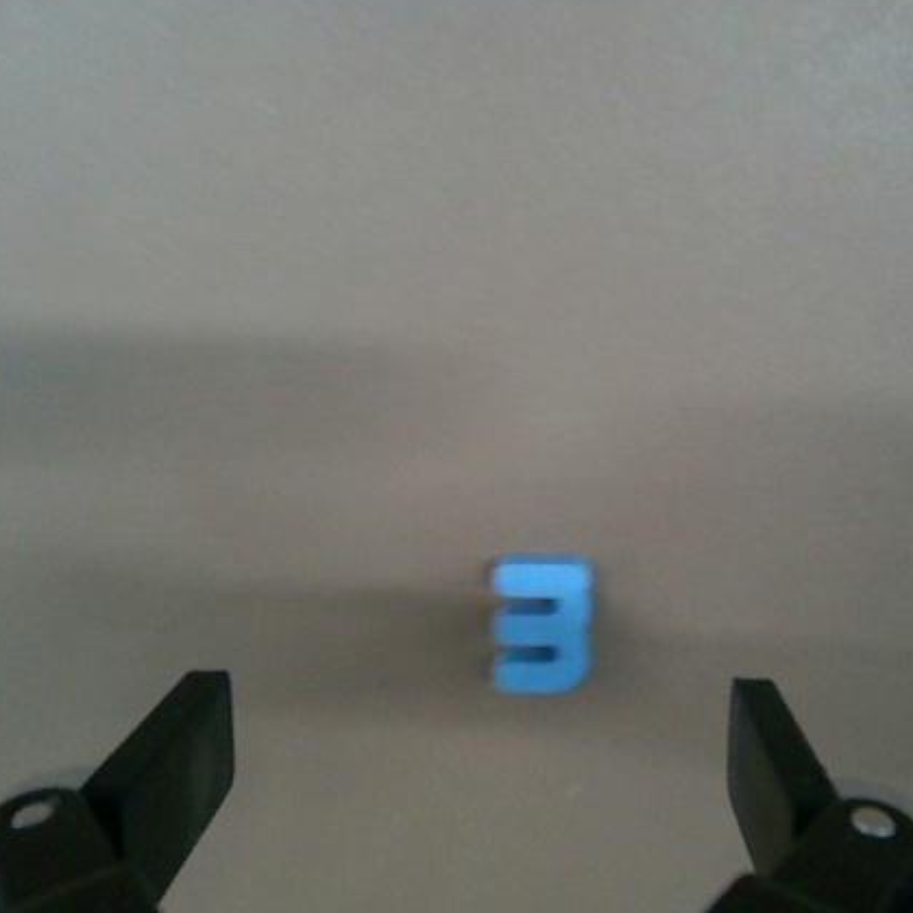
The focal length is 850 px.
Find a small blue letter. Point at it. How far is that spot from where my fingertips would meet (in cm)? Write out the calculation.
Where the fingertips would meet: pixel (483, 718), depth ≈ 16.4 cm
Small blue letter: pixel (541, 628), depth ≈ 21.4 cm
Ahead = object depth - fingertip depth = 21.4 - 16.4 = 5.0 cm
Right of the fingertips ≈ 1.2 cm
Down from the fingertips ≈ -0.4 cm
Total distance = √(ahead² + right² + down²) = √(5.0² + 1.2² + (-0.4)²) = 5.2 cm
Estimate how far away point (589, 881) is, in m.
0.239
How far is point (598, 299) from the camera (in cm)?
20.4
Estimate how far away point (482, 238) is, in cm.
20.1
